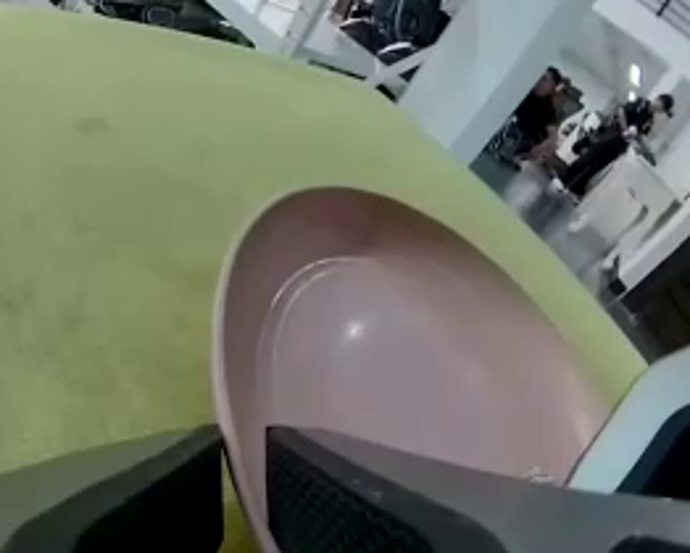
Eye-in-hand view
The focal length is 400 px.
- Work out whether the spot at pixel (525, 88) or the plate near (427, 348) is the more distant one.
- The spot at pixel (525, 88)
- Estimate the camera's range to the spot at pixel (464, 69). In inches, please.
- 40.0 inches
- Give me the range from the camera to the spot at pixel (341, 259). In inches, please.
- 7.8 inches
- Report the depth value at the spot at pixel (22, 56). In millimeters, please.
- 182 millimeters
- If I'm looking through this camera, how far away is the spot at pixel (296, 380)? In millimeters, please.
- 153 millimeters
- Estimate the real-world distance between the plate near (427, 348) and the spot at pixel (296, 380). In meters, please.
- 0.079 meters
